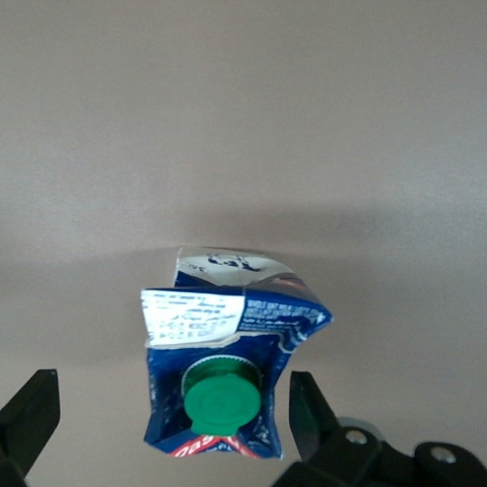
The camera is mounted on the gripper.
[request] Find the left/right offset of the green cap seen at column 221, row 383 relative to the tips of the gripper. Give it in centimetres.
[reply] Right: 1.9 cm
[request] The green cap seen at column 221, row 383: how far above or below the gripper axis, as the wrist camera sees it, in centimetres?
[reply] Up: 1.4 cm
